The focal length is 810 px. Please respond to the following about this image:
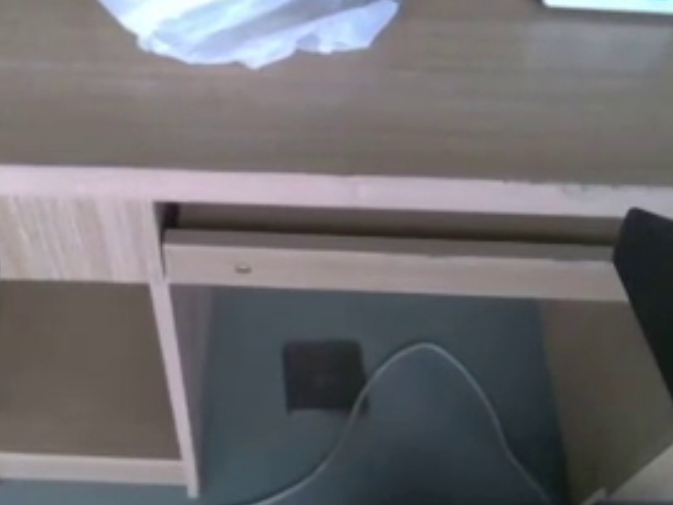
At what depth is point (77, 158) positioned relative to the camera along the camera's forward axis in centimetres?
46.0

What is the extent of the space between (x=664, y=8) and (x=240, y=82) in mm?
289

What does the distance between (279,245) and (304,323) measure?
687 mm

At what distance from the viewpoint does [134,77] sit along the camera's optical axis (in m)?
0.502

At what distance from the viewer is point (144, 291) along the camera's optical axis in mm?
1129

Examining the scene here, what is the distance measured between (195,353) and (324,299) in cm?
42.3

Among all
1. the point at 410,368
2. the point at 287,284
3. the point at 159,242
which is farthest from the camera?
the point at 410,368

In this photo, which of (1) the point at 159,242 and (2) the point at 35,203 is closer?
(2) the point at 35,203

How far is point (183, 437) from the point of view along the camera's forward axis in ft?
2.940

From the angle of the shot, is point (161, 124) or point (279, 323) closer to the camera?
point (161, 124)

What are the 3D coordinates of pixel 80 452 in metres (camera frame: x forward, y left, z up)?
(0.982, 0.322, -0.253)

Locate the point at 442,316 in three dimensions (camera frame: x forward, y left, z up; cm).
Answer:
(127.7, -16.1, -10.1)

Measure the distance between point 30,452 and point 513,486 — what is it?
0.645m

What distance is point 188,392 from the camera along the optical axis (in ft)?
2.759

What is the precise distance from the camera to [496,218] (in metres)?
0.564

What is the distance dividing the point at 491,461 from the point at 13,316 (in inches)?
27.38

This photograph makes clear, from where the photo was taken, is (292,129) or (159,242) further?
(159,242)

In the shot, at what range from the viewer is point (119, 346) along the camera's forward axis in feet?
3.521

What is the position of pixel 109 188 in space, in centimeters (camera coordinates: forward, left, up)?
(47.0, 13.4, 3.8)

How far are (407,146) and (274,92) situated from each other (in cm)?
9.0

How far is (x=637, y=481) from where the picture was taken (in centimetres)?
98.1

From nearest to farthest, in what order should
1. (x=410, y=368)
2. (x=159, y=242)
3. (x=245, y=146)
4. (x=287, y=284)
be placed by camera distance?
1. (x=245, y=146)
2. (x=159, y=242)
3. (x=287, y=284)
4. (x=410, y=368)

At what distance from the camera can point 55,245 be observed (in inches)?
21.36
